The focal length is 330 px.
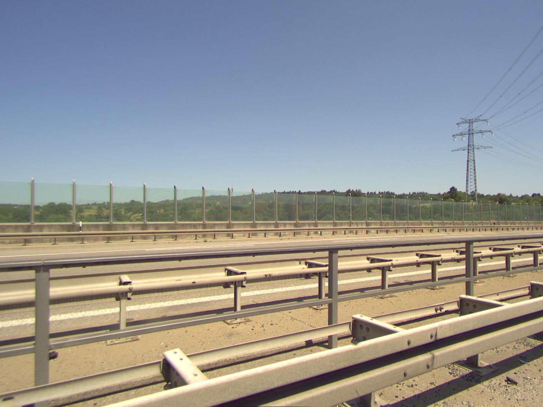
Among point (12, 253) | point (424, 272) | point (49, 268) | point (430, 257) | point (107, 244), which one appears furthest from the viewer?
point (107, 244)

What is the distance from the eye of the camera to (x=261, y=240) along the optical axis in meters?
20.7

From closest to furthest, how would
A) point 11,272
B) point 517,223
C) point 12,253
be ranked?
point 11,272 < point 12,253 < point 517,223

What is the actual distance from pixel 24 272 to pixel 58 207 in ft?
41.4

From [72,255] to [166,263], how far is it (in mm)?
4507

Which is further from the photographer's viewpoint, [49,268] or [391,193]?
[391,193]

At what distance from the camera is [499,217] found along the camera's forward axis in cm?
4472

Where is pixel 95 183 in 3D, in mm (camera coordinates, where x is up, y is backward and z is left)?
(1166, -20669, 10842)

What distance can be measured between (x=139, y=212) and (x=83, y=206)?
323 centimetres

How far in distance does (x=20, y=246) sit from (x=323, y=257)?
1578 centimetres

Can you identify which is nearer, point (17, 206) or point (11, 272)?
point (11, 272)

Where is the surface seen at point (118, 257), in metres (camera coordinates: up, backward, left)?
(-1.87, -12.14, 5.53)

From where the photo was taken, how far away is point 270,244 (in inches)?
678

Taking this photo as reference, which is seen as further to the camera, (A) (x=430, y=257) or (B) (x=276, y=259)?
(B) (x=276, y=259)

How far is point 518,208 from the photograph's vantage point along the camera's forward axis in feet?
154

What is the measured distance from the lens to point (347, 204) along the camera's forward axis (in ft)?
102

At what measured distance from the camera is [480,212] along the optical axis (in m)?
41.9

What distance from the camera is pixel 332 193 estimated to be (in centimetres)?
2990

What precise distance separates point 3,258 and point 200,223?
41.7 feet

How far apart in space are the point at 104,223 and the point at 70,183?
2.94 meters

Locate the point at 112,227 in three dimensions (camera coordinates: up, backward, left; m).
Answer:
(-1.42, -20.90, 9.92)

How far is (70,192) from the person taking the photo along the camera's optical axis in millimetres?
19904

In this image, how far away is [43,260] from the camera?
11.1 metres
